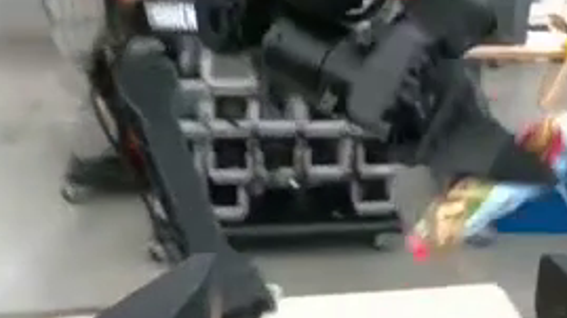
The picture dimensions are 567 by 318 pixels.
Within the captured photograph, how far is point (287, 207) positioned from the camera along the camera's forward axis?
2.418 m

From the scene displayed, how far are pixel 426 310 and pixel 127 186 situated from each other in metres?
2.105

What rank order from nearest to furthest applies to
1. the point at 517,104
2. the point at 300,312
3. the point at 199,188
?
1. the point at 199,188
2. the point at 300,312
3. the point at 517,104

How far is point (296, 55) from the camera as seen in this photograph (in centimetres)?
43.6

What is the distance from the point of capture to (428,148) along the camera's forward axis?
38.3 centimetres

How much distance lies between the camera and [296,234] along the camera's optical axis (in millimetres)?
2377

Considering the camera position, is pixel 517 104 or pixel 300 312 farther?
pixel 517 104

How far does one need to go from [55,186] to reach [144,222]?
495 millimetres

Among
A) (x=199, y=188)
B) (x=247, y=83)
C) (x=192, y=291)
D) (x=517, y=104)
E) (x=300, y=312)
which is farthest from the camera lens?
(x=517, y=104)

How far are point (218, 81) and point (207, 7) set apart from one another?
1.639m

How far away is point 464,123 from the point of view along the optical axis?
379mm

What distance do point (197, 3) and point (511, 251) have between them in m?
2.132

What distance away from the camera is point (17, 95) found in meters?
3.682

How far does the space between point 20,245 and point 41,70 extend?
1.933m

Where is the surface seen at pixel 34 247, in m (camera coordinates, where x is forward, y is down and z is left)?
(2.396, 0.307, 0.861)

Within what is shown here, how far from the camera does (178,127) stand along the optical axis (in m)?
0.686

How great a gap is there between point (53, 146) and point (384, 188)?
5.160 ft

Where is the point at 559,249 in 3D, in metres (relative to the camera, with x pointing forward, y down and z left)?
(2.443, 0.332, -1.014)

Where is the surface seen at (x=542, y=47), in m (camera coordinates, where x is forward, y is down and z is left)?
(2.228, -0.373, -0.866)

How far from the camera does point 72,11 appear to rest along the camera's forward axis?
8.620 feet

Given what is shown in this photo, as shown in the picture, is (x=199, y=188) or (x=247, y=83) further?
(x=247, y=83)

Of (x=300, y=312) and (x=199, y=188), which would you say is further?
(x=300, y=312)

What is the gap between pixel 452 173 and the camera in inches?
14.86
